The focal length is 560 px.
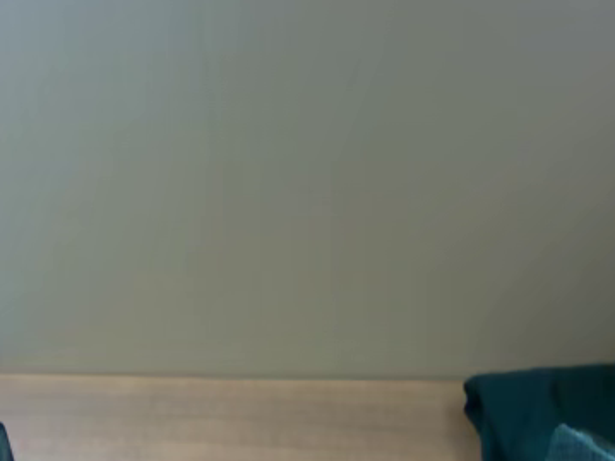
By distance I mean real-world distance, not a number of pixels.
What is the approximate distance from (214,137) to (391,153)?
18.5cm

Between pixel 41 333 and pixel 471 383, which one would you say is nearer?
pixel 471 383

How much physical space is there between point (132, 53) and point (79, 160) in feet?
0.456

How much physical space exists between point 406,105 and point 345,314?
240 mm

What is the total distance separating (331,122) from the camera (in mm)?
563

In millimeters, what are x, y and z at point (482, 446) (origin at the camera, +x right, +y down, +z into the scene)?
(150, 186, 475)

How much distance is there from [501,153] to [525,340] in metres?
0.209

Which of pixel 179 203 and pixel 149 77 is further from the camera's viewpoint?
pixel 179 203

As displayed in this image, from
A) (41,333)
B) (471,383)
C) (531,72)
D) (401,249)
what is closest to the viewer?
(531,72)

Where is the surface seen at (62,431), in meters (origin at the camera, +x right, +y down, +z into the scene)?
(-0.273, 0.223, 0.602)

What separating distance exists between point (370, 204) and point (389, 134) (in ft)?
0.247

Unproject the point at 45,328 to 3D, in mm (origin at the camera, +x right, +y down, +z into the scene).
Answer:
(-345, 129, 716)

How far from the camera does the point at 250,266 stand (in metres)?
0.633

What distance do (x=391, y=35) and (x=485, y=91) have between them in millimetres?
103

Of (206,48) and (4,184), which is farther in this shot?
(4,184)

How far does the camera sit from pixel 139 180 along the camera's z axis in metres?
0.622

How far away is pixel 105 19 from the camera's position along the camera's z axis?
0.565m

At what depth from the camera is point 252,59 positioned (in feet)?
1.817

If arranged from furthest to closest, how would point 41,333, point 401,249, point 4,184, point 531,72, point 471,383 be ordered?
point 41,333
point 4,184
point 401,249
point 471,383
point 531,72

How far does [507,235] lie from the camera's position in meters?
0.571

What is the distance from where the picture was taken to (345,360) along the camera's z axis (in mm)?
653

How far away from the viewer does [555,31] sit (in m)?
0.500

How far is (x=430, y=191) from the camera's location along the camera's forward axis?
0.569 m
